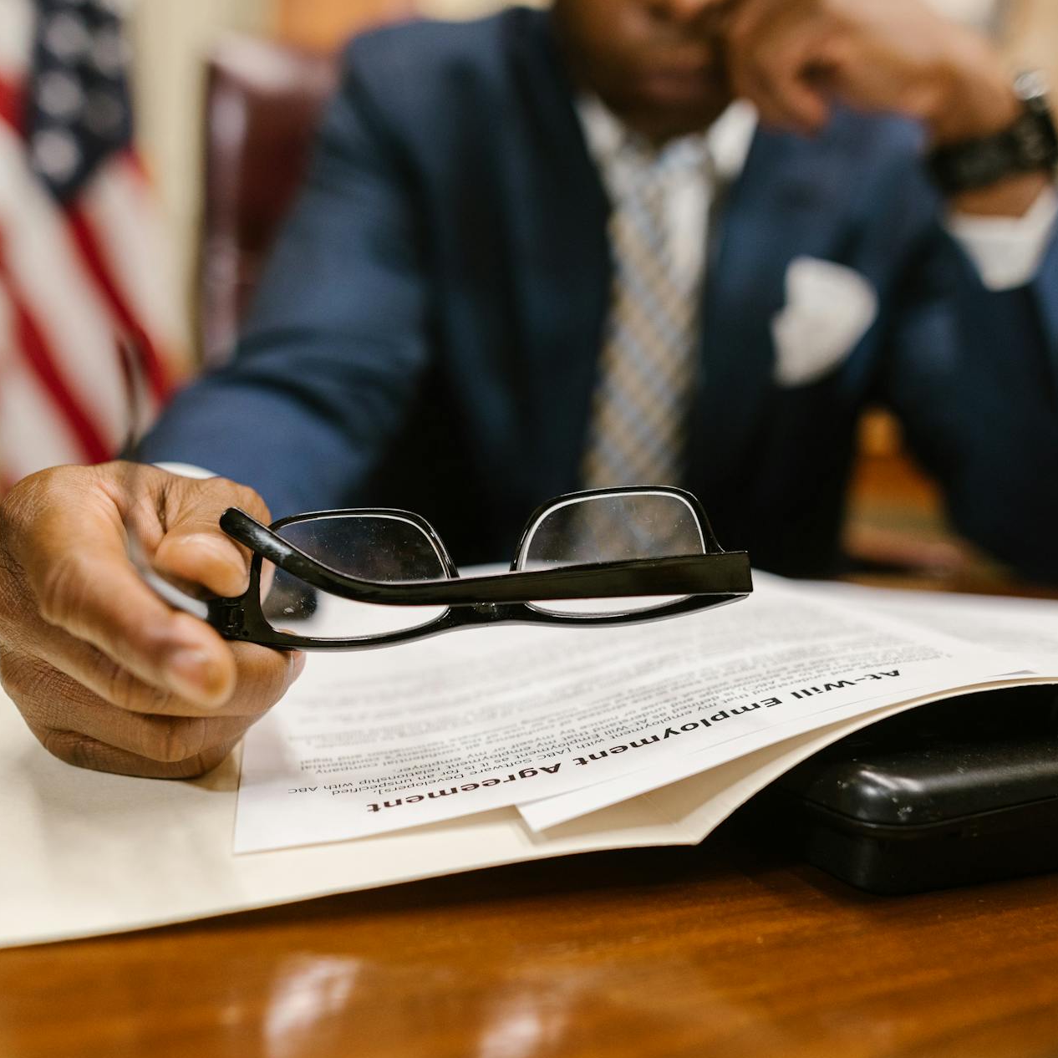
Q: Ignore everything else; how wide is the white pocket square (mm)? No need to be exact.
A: 49
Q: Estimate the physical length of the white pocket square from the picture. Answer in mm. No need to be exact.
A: 81
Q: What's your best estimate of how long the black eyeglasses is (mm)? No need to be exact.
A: 127
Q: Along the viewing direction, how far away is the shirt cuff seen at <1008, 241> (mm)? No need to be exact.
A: 650
